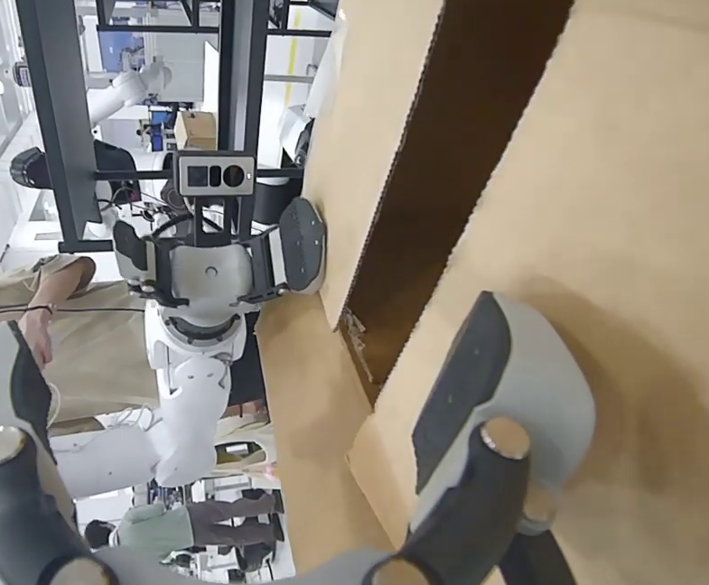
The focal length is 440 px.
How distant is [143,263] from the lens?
0.829 feet

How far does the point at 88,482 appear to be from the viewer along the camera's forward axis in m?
0.532

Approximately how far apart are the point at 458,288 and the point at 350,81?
0.446 ft

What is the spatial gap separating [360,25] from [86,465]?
60.6cm

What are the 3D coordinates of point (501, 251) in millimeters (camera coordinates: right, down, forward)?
(45, -12, 145)

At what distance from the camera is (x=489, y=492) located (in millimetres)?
73

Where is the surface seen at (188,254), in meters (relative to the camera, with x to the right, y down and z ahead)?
(-0.116, -0.023, 0.287)

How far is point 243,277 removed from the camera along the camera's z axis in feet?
0.991

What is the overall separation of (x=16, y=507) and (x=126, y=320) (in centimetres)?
93.6

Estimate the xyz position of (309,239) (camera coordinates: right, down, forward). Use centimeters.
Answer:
(-3.0, -3.0, 27.6)

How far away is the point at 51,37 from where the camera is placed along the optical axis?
22.88 inches

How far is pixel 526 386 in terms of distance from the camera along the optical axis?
3.36 inches

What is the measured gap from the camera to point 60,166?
24.90 inches

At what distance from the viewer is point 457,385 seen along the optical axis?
9.8 cm

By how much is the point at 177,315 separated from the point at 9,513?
28.6cm

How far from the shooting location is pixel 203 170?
0.337m

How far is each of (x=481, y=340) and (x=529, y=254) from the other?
0.166 feet
